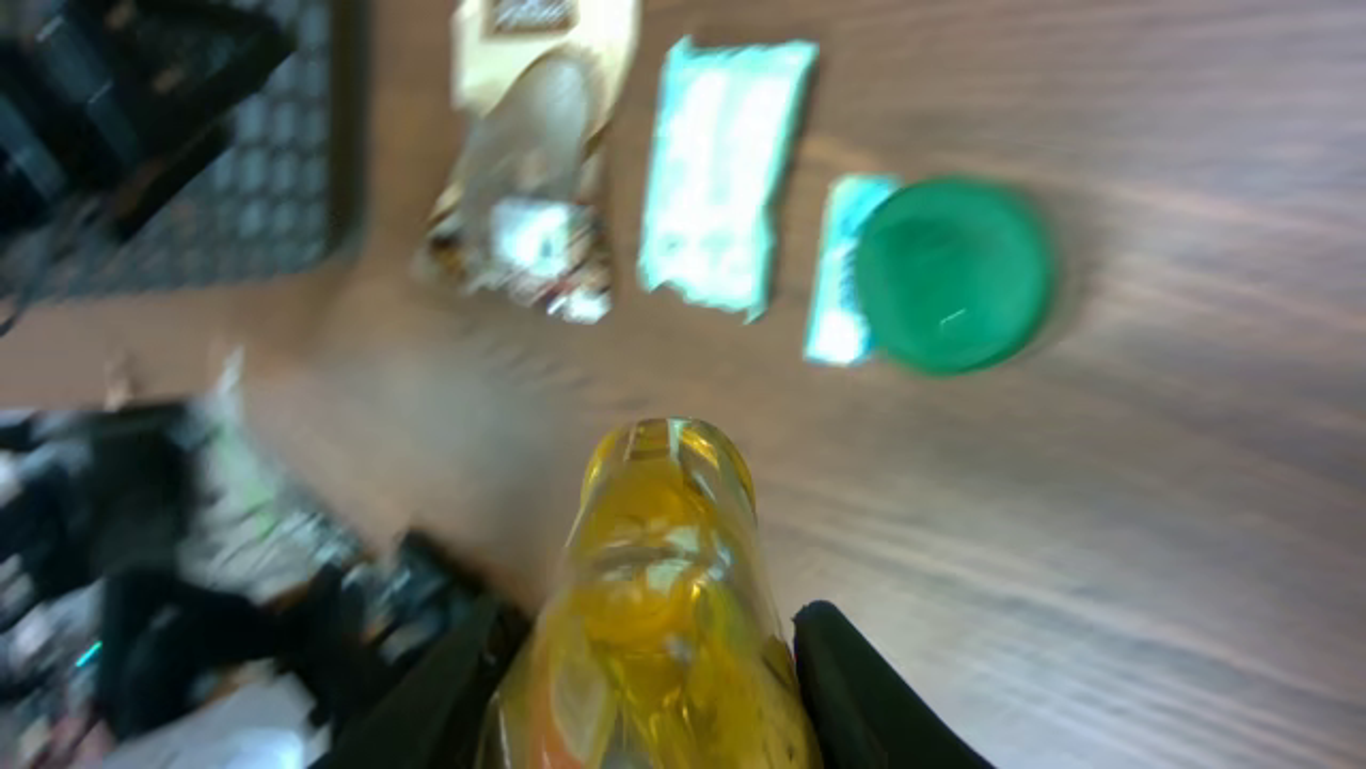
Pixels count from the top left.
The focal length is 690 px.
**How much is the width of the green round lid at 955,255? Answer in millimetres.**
59 millimetres

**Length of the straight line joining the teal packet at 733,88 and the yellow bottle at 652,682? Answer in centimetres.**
30.5 centimetres

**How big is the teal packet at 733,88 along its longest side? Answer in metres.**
0.130 metres

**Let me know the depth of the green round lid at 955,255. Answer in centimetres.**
22.2 centimetres

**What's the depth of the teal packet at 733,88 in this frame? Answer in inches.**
13.0 inches

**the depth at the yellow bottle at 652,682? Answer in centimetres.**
8.1 centimetres

